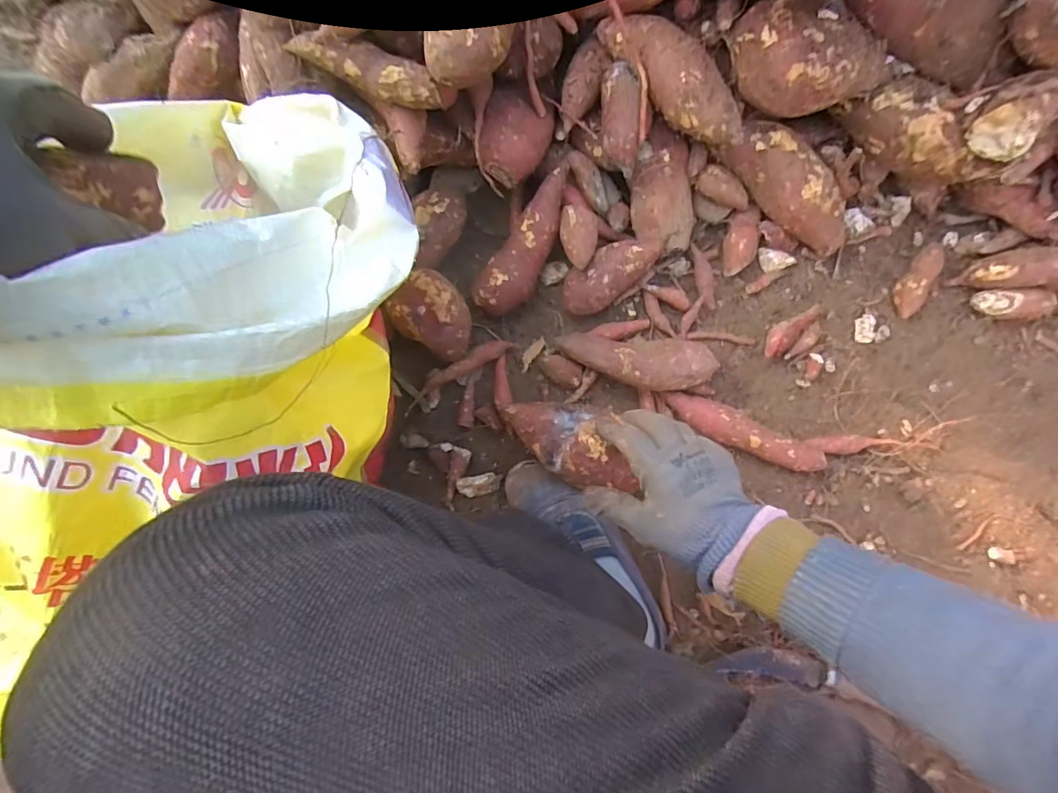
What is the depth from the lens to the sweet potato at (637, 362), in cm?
53.8
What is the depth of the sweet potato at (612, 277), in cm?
53.7
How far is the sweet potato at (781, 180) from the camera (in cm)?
49.9
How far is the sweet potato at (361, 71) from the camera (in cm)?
42.3
